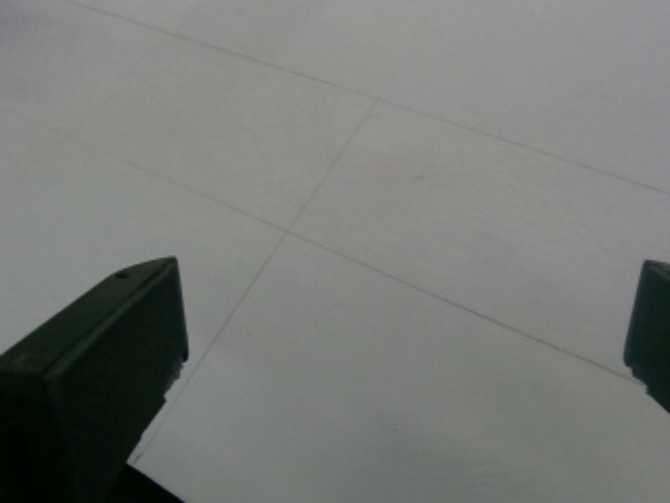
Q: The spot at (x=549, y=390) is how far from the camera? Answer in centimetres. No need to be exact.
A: approx. 16 cm
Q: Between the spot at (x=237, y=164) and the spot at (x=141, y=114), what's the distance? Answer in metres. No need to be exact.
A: approx. 0.07 m
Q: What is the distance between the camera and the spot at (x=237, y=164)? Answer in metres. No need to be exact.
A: approx. 0.23 m
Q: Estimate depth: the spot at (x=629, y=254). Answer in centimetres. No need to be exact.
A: approx. 19 cm
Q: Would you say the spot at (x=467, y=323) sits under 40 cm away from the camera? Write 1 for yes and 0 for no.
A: 1
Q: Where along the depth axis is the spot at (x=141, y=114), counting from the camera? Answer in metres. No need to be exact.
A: approx. 0.26 m
